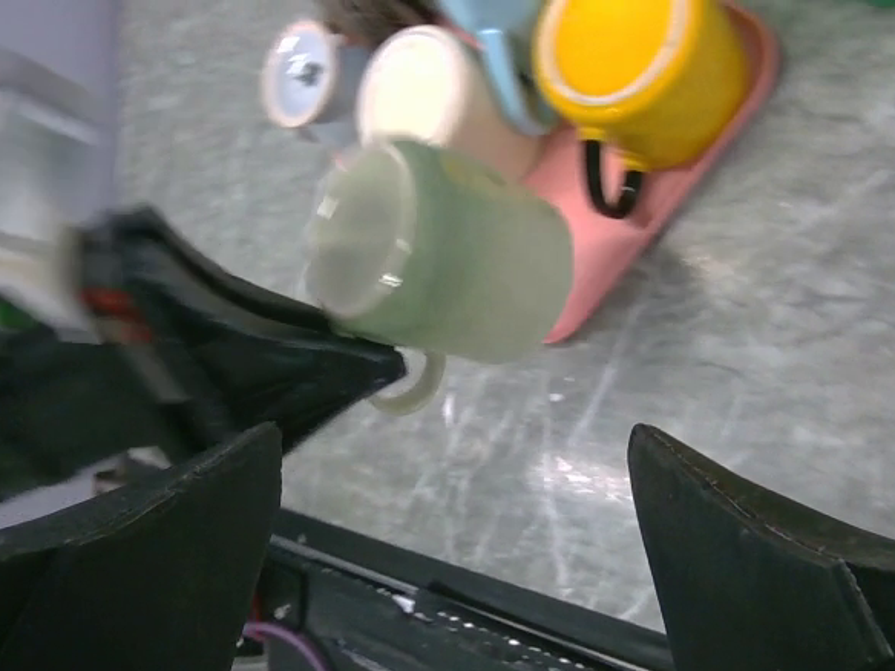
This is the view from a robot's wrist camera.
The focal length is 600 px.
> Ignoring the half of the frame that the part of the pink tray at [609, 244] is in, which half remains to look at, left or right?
left
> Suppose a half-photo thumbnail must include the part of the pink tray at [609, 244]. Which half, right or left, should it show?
right
